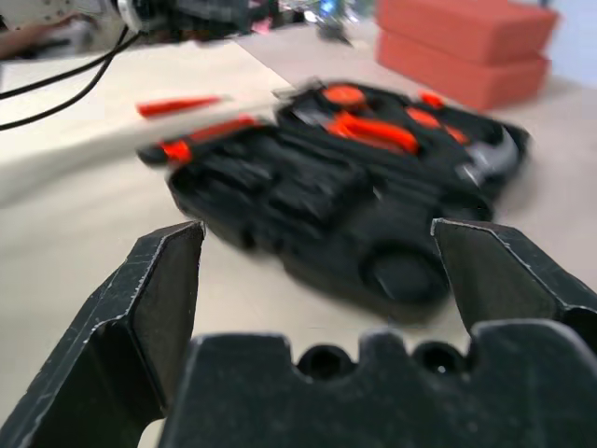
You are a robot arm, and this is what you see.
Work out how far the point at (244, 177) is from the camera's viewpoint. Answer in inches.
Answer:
12
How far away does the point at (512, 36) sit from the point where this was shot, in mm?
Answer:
436
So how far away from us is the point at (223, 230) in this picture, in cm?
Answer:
29
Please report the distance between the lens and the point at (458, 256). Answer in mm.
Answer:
90
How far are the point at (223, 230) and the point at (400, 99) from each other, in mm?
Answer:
286
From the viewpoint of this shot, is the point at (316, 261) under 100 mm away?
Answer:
no
